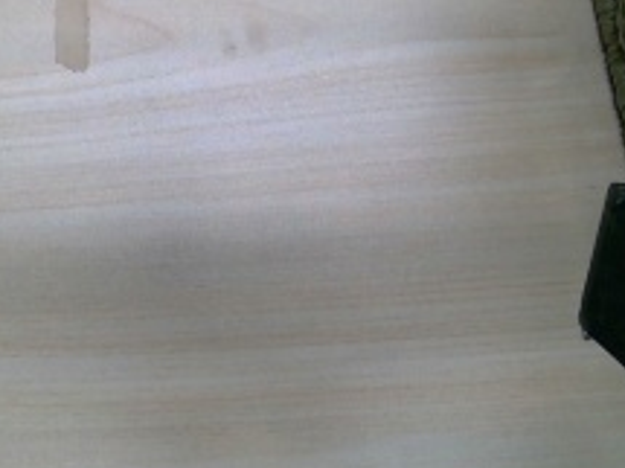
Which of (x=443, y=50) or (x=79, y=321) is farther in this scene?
(x=443, y=50)

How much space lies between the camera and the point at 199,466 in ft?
0.500

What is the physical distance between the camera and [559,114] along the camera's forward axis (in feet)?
0.608

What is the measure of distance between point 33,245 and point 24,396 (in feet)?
0.123

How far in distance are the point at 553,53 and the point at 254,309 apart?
11.4 centimetres

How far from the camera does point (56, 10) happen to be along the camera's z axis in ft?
0.554

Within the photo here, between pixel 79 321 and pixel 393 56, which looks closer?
pixel 79 321

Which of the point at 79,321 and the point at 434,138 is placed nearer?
the point at 79,321

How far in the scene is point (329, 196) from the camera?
171 mm

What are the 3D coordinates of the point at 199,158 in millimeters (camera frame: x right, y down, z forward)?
(-31, -20, 167)

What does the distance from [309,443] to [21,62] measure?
0.127m

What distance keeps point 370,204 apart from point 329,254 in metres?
0.018

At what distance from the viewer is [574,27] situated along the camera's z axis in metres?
0.192

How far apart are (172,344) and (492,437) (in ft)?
0.270

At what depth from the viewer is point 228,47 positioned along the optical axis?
6.87 inches

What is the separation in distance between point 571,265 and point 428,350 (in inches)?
1.78

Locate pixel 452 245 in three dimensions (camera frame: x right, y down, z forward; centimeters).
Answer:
(3.6, 0.3, 17.3)

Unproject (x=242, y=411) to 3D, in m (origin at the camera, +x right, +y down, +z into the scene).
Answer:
(-0.018, 0.043, 0.156)

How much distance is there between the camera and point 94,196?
160mm

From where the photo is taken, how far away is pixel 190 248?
16.2cm

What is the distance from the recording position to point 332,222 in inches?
6.66
